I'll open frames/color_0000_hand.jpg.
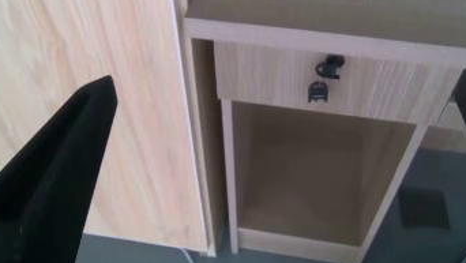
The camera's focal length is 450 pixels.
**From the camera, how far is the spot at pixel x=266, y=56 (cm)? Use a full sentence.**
The camera's distance to the spot at pixel x=266, y=56 comes out to 53.8 cm.

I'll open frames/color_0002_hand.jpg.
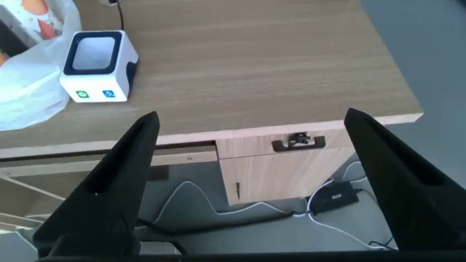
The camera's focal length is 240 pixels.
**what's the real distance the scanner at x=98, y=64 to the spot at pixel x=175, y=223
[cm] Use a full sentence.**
From the scanner at x=98, y=64 to the spot at pixel x=175, y=223 it is 76.6 cm.

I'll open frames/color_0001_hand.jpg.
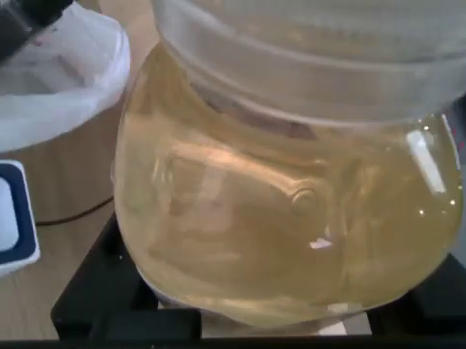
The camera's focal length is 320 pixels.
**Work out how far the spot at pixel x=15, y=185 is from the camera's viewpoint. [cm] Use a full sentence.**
The spot at pixel x=15, y=185 lies at roughly 28.7 cm from the camera.

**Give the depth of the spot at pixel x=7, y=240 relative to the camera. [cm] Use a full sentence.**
In this image, the depth of the spot at pixel x=7, y=240 is roughly 26.6 cm.

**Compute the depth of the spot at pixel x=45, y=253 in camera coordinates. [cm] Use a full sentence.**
The spot at pixel x=45, y=253 lies at roughly 35.5 cm from the camera.

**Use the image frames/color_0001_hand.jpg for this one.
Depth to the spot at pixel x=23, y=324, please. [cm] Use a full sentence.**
By my estimate, the spot at pixel x=23, y=324 is 31.1 cm from the camera.

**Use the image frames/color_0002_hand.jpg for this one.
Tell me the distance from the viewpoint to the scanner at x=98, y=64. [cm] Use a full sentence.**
The camera is separated from the scanner at x=98, y=64 by 39.8 cm.

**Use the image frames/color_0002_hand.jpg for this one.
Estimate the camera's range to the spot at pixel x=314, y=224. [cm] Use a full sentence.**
The spot at pixel x=314, y=224 is at a depth of 101.5 cm.

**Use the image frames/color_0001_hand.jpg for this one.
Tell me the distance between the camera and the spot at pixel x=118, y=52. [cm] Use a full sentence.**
The spot at pixel x=118, y=52 lies at roughly 43.6 cm from the camera.

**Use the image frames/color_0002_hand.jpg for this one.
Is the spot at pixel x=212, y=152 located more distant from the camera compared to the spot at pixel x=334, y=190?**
No

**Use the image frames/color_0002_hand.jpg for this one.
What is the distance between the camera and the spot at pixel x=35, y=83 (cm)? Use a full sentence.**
The distance between the lens and the spot at pixel x=35, y=83 is 36.8 cm.

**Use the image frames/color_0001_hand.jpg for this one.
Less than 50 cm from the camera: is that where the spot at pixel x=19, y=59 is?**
Yes

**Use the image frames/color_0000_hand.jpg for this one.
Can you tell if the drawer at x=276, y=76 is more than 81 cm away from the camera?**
No

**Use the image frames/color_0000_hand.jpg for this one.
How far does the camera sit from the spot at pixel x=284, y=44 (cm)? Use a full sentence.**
The spot at pixel x=284, y=44 is at a depth of 50.0 cm.

